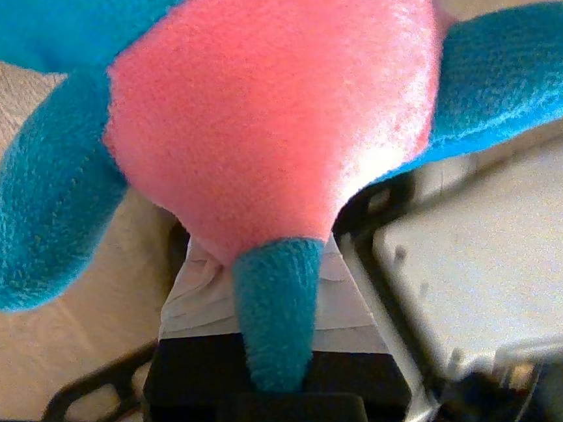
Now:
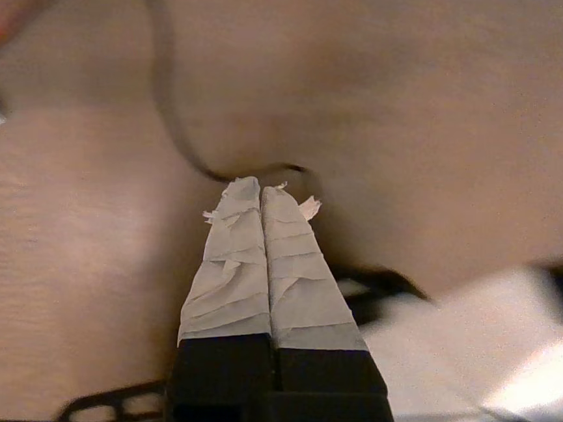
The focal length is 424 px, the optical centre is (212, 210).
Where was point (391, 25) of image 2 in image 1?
out of view
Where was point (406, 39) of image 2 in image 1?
out of view
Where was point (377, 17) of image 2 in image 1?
out of view
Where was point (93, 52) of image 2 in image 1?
out of view
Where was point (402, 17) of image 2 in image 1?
out of view
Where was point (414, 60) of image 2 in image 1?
out of view
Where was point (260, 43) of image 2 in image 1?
out of view
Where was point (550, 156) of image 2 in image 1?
out of view
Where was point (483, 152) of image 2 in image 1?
out of view
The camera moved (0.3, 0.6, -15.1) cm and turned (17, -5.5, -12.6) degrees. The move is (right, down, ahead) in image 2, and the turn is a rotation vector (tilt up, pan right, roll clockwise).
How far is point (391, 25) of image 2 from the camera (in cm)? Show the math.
Match in image 1: out of view, so can't triangulate
Depth by eye: about 73.8 cm
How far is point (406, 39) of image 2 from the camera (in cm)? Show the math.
Match in image 1: out of view, so can't triangulate
Depth by eye: about 75.8 cm
